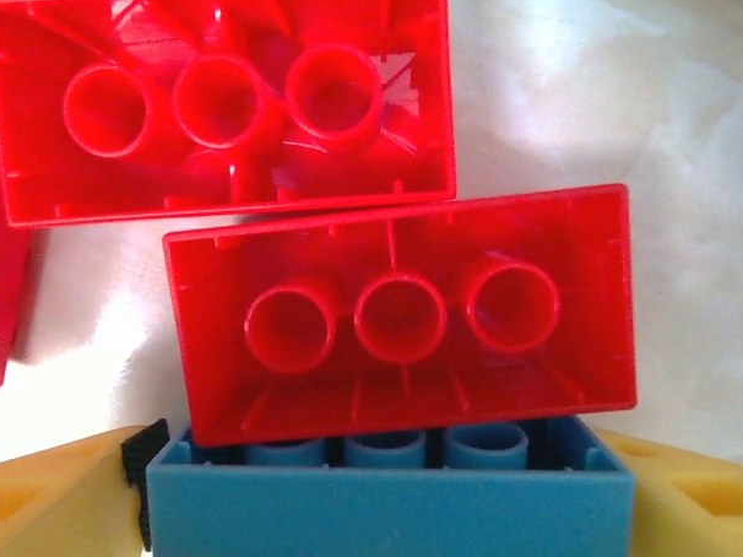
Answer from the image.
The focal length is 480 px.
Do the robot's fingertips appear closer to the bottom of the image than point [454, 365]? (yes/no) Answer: Yes.
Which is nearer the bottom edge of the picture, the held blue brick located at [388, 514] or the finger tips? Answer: The held blue brick located at [388, 514].
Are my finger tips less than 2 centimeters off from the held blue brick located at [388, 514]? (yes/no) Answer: No.
